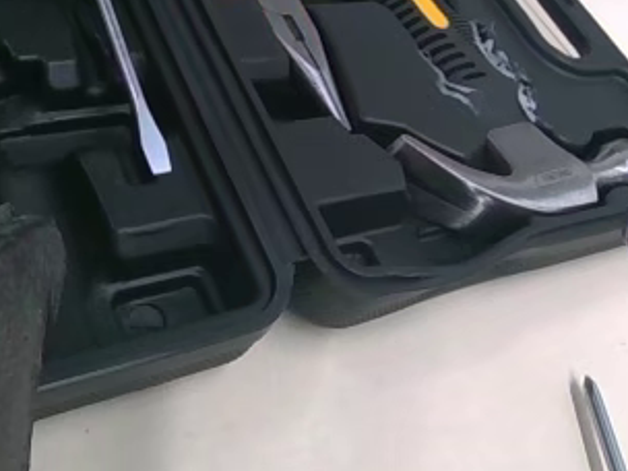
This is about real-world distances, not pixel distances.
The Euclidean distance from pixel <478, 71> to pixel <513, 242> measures 7.8 cm.
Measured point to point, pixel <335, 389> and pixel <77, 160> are 9.3 cm apart.
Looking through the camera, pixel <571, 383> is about 25.8 cm away.
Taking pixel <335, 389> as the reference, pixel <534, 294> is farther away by 4.9 cm.
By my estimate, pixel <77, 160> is 21.4 cm from the camera.
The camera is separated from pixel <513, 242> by 23.9 cm.
